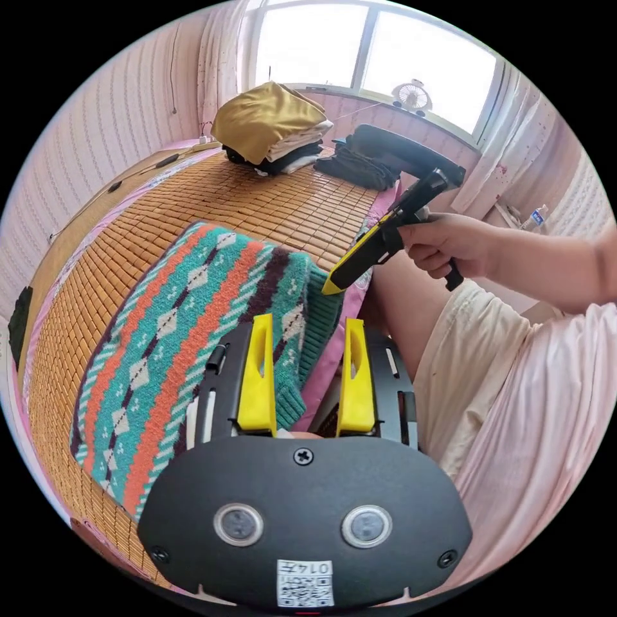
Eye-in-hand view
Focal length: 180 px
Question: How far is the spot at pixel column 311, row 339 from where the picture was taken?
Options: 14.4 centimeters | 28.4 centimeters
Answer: 28.4 centimeters

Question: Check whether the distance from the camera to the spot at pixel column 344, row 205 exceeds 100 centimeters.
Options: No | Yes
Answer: No

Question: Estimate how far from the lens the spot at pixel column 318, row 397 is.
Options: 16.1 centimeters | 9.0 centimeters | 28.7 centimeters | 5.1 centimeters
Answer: 28.7 centimeters

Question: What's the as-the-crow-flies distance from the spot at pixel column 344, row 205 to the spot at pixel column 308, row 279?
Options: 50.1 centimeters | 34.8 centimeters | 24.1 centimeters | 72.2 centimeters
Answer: 34.8 centimeters

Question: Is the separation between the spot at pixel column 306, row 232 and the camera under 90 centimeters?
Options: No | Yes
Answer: Yes

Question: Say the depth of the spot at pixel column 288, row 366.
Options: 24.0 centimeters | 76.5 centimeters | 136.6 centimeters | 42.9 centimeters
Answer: 24.0 centimeters

